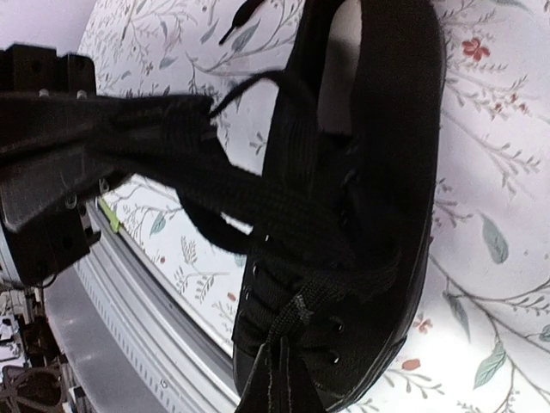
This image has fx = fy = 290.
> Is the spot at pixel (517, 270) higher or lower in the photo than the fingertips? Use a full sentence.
In the photo, the spot at pixel (517, 270) appears higher than the fingertips.
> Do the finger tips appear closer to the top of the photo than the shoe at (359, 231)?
No.
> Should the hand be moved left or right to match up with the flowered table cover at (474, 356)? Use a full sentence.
Relative to the gripper, the flowered table cover is on the right.
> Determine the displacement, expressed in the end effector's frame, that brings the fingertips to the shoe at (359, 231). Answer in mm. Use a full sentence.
Shift 27 mm to the right, 38 mm up and 20 mm forward.
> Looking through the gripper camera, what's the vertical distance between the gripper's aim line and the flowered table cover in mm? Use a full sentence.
In the eye-in-hand camera, the up/down gap between the gripper's aim and the flowered table cover is 30 mm down.
